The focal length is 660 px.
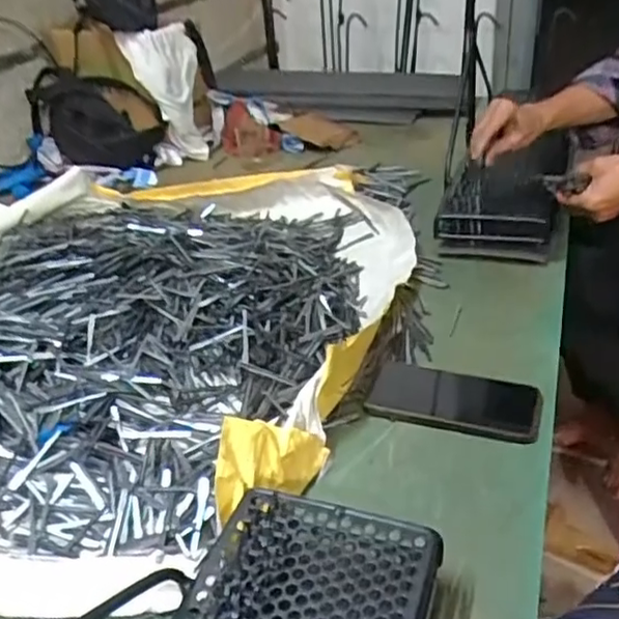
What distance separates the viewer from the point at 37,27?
1388 mm

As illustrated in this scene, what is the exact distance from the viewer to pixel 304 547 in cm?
45.1

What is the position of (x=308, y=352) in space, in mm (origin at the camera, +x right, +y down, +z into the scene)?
(-1, 47, 724)

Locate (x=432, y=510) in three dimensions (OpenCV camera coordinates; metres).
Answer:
(0.103, 0.167, 0.547)

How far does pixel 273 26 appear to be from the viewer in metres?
2.319

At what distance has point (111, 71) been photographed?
4.548ft

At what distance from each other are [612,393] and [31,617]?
44.42 inches

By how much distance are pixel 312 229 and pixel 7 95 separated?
0.728 metres

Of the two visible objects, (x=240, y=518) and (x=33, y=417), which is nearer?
(x=240, y=518)

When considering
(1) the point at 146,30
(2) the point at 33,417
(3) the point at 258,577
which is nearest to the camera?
(3) the point at 258,577

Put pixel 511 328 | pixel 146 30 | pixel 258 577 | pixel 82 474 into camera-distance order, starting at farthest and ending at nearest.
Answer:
pixel 146 30, pixel 511 328, pixel 82 474, pixel 258 577

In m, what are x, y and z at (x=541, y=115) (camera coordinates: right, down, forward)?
(0.335, -0.279, 0.948)

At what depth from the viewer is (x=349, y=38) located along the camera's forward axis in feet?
7.997

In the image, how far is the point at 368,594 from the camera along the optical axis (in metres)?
0.416

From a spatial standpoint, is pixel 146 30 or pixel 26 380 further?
pixel 146 30

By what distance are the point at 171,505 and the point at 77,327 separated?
294 millimetres

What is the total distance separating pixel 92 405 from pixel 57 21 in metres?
1.026

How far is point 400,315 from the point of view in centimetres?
79.8

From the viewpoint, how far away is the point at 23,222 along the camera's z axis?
3.182 feet

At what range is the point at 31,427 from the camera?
65.1cm

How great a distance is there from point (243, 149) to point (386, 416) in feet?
2.855

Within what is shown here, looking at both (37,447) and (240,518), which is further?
(37,447)

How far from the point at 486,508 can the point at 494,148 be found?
0.543 meters
